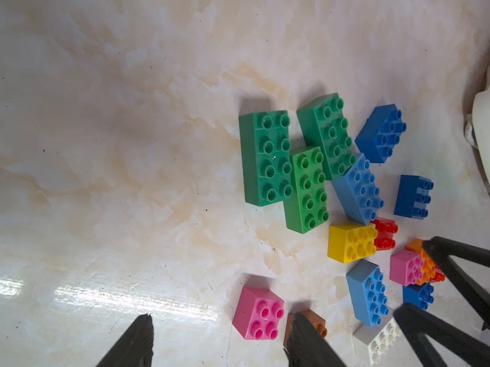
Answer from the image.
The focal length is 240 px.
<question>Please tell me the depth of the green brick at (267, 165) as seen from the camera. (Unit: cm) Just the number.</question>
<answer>16.6</answer>
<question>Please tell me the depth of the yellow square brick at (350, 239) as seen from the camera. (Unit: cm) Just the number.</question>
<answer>22.8</answer>
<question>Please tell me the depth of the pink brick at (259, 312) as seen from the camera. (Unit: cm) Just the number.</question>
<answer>18.1</answer>
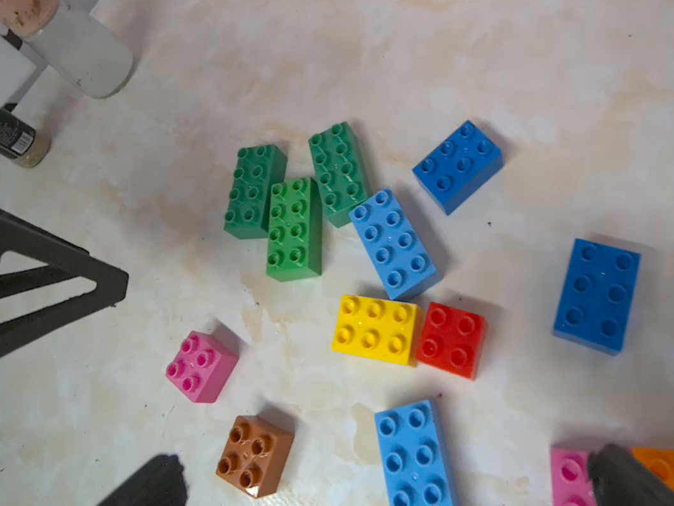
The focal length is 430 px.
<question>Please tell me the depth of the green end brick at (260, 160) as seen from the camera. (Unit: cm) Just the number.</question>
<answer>32.9</answer>
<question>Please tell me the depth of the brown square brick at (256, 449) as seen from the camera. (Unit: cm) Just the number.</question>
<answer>24.6</answer>
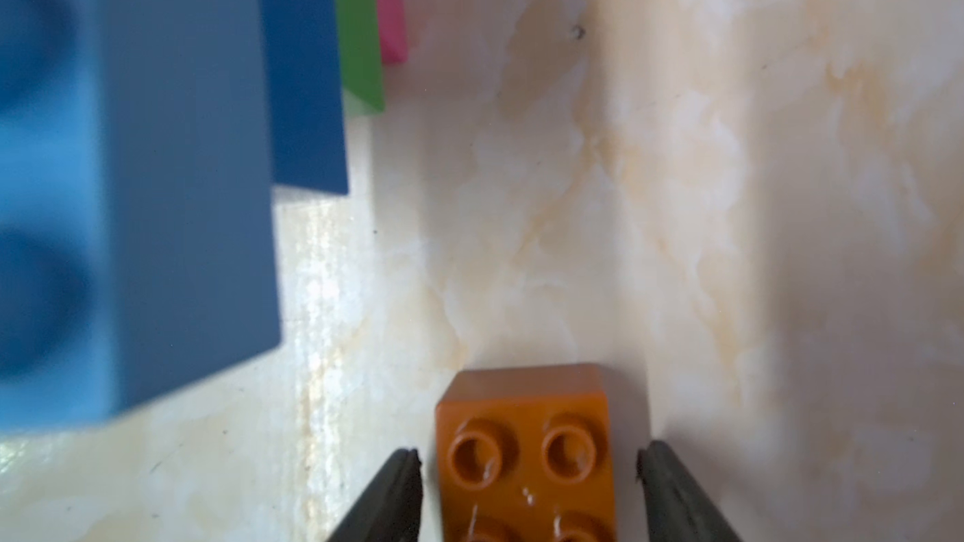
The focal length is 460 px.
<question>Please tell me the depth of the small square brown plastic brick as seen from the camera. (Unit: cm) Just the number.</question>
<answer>8.6</answer>
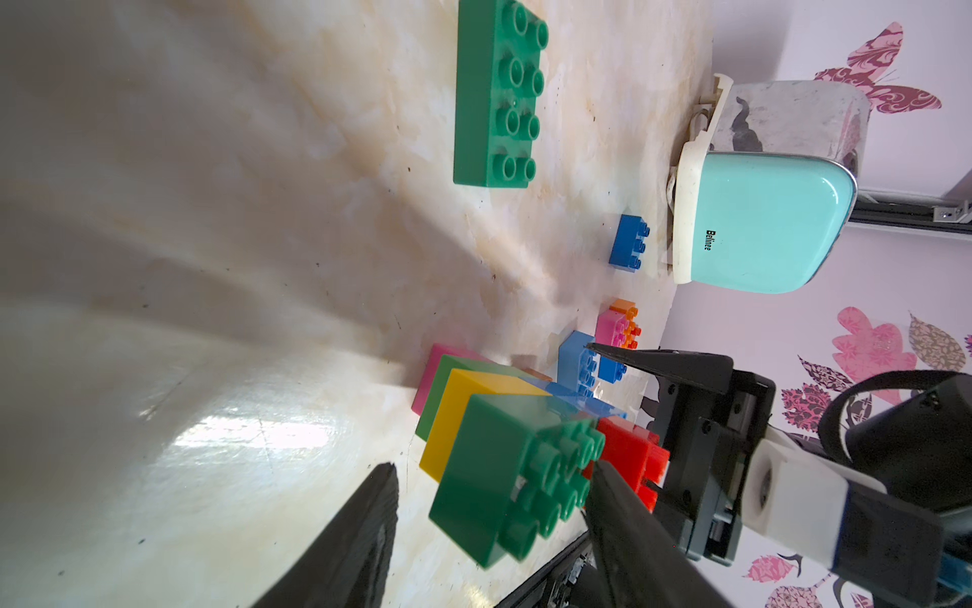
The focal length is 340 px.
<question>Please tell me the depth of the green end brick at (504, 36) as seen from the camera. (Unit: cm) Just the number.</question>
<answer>12.3</answer>
